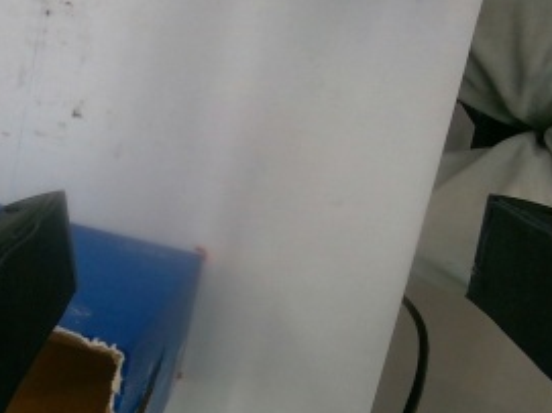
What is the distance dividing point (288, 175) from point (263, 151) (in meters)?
0.024

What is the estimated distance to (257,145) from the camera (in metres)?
0.308

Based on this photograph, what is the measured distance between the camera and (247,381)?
1.070 ft

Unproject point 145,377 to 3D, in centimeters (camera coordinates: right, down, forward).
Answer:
(-5.9, 7.7, 19.5)

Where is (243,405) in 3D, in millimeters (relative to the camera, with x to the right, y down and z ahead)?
(-25, 147, 328)

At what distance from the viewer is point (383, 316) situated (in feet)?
1.055

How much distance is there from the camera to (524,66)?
1.460ft

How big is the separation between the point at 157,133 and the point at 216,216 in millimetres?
73

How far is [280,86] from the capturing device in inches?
11.98

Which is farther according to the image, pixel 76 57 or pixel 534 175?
pixel 534 175

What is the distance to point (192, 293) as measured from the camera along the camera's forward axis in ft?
0.975

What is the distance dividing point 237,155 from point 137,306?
14.1 centimetres

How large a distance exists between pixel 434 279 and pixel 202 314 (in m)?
0.250

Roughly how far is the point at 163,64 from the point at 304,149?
0.378 ft

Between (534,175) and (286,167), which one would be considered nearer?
(286,167)

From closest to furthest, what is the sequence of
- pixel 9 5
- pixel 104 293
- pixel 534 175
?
pixel 104 293 → pixel 9 5 → pixel 534 175

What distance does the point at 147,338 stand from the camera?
184 millimetres

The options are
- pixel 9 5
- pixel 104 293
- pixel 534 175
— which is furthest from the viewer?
pixel 534 175

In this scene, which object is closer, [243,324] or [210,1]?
[210,1]

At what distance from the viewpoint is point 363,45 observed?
0.302m

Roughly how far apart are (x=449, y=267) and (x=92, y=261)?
338 mm

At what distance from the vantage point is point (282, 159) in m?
0.309

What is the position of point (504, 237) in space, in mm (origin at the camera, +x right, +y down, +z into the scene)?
(43, 6, 90)
